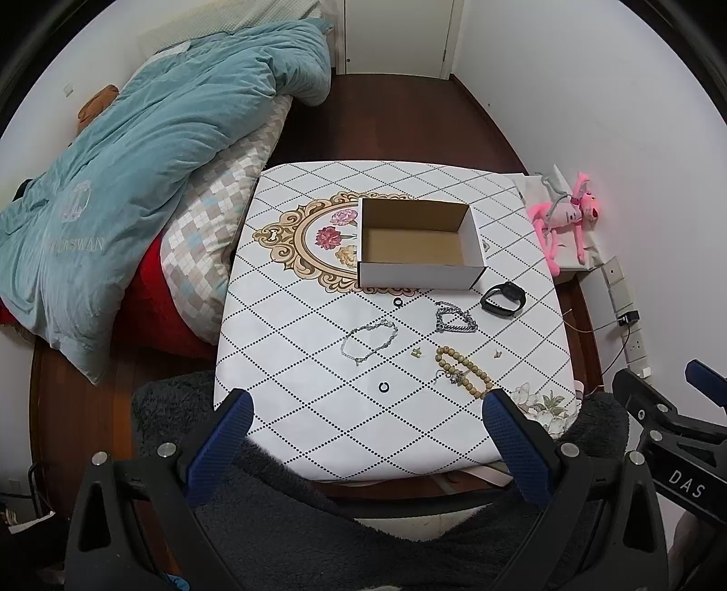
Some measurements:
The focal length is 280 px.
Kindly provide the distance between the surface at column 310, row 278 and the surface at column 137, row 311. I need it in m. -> 0.372
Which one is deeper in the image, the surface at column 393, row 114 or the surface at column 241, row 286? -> surface at column 393, row 114
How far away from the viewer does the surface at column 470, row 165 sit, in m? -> 1.188
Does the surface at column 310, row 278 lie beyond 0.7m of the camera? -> No.
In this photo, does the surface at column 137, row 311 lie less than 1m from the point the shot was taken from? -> Yes.
